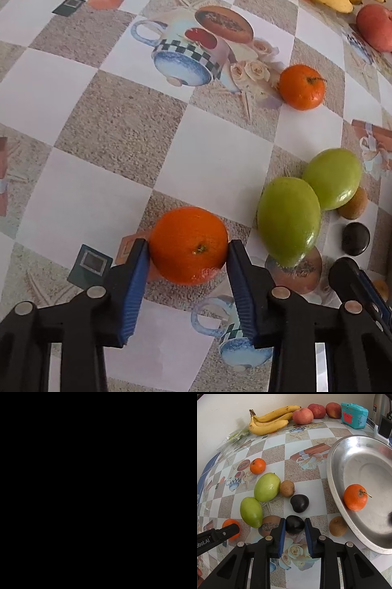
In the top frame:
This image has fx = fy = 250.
[request] In the real world, how wide is the orange @ x=189, y=238?
[reply] about 0.037 m
